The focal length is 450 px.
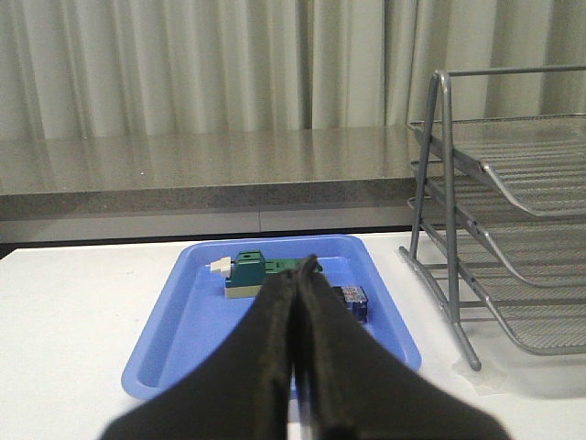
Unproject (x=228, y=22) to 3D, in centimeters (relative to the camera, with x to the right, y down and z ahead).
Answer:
(-17.8, -48.2, 123.0)

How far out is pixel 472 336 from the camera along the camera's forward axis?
0.471 m

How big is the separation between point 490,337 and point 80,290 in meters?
0.513

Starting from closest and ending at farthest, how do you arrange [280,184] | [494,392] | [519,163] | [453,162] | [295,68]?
[494,392] → [453,162] → [519,163] → [280,184] → [295,68]

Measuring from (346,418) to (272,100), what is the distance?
1287 mm

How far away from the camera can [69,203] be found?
2.442 feet

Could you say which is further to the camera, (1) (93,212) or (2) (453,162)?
(1) (93,212)

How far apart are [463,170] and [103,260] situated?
1.780ft

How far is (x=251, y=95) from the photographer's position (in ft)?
4.156

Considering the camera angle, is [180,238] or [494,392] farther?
[180,238]

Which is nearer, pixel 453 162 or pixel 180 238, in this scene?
pixel 453 162

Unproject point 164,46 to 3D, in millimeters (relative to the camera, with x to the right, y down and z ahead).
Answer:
(-361, -427, 1260)

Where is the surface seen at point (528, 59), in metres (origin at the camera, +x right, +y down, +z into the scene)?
(0.657, -0.393, 1.267)

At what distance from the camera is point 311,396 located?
77 mm

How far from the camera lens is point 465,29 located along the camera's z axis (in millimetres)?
1240

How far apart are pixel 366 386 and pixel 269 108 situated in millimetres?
1290

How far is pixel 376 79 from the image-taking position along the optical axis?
1.254 meters

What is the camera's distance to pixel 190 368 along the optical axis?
43.5 cm

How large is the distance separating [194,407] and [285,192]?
2.234 feet

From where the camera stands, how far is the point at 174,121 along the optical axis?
1.327 m

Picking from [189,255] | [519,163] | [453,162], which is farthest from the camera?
[189,255]

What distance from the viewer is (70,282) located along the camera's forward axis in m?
0.634

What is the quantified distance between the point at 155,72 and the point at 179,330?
94.7 cm
